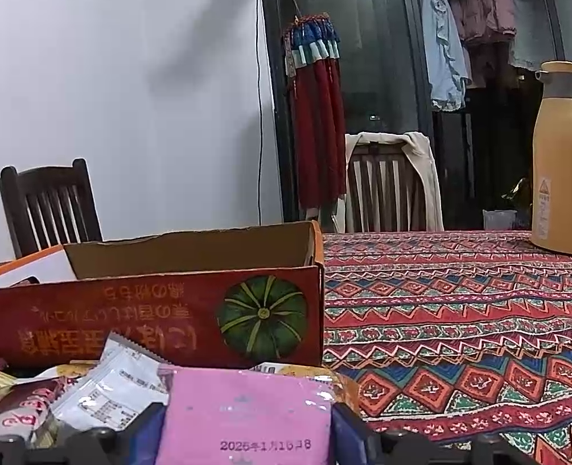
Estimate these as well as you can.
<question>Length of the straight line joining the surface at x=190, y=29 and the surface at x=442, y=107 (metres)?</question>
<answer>Approximately 1.51 m.</answer>
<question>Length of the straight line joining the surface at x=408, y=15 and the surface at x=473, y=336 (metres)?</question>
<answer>Approximately 2.17 m.</answer>
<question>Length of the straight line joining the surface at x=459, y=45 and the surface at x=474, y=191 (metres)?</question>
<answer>Approximately 1.45 m.</answer>
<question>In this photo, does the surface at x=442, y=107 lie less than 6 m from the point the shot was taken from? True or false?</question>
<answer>True.</answer>
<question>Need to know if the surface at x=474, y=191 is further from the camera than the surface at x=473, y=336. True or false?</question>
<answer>True.</answer>
